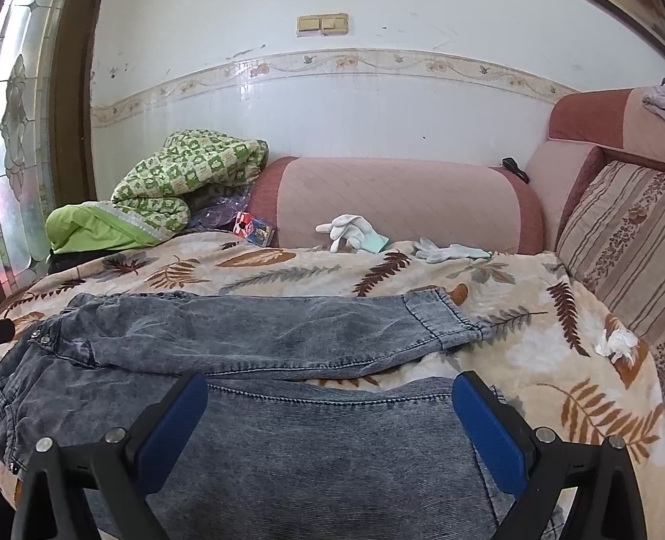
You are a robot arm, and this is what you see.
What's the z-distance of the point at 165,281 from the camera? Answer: 0.509 m.
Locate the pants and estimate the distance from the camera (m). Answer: 302,454, 0.198 m
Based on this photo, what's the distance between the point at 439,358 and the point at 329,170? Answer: 0.585 m.
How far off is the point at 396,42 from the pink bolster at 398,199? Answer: 0.602 m.
